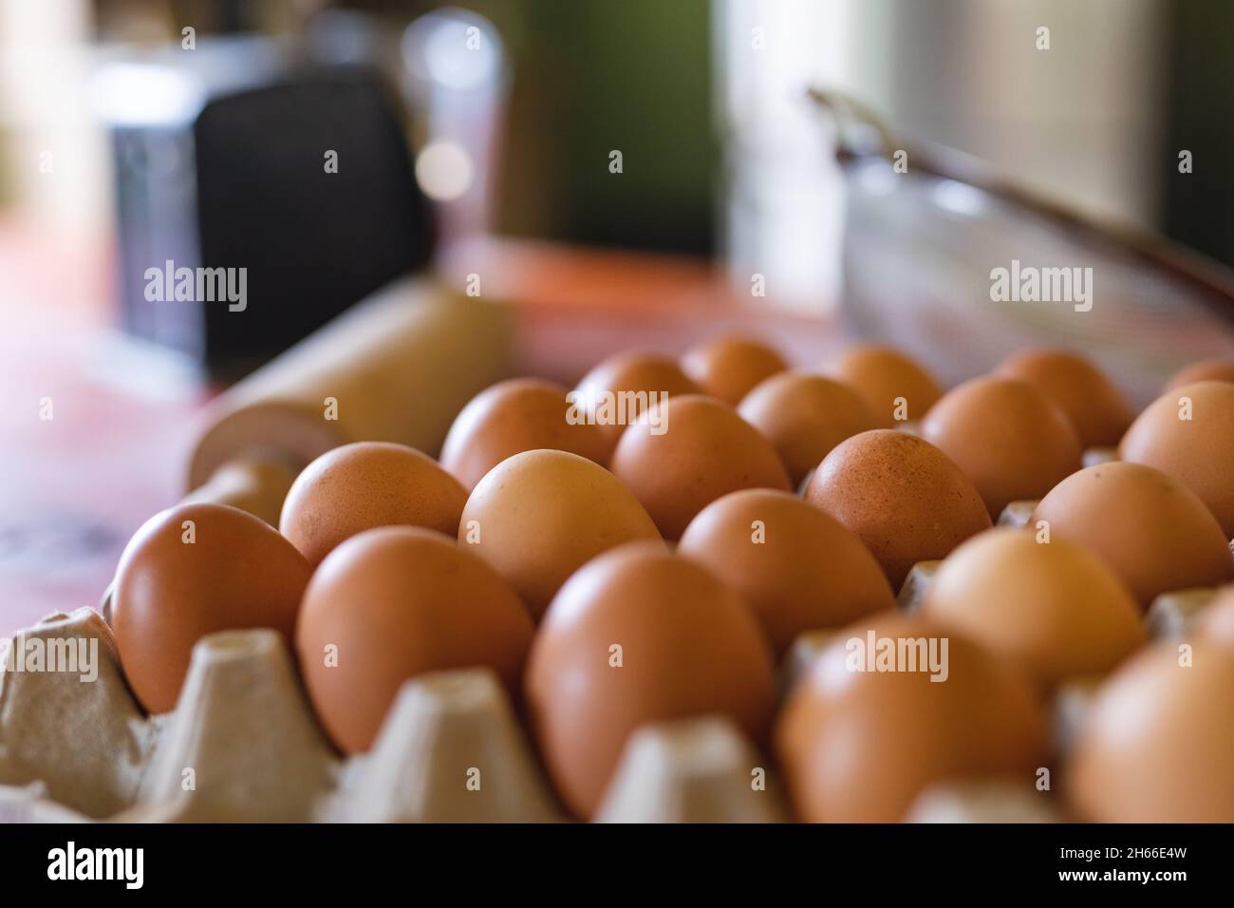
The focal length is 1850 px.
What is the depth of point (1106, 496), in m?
0.388
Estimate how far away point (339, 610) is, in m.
0.352
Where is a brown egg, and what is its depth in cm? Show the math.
Location: (640, 662)
Edges: (535, 731), (740, 598)
Size in the image = √((740 - 535)² + (731 - 598)²) = 244 px
True size ≈ 4.4 cm
Distance = focal length × true size / size in the image = 1850 × 4.4 / 244 = 33.4 cm
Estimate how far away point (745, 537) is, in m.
0.370
